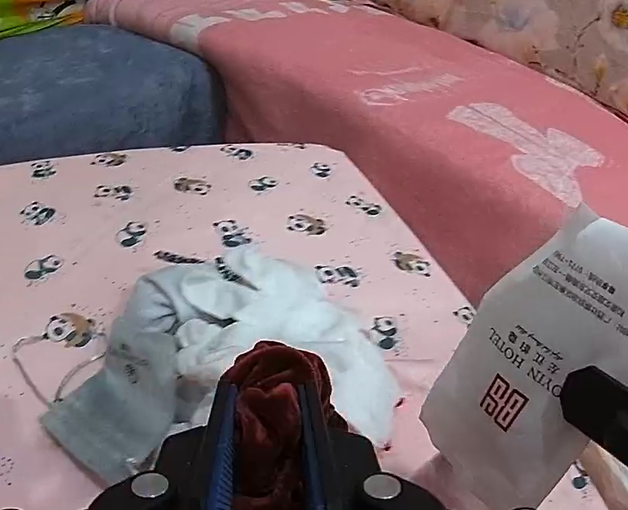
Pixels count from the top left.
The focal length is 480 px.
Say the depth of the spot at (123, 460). Maybe 20.7 centimeters.
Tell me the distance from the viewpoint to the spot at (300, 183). Roughly 48.0 centimeters from the viewpoint.
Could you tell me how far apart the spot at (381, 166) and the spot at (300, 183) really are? They're about 16.0 centimeters apart.
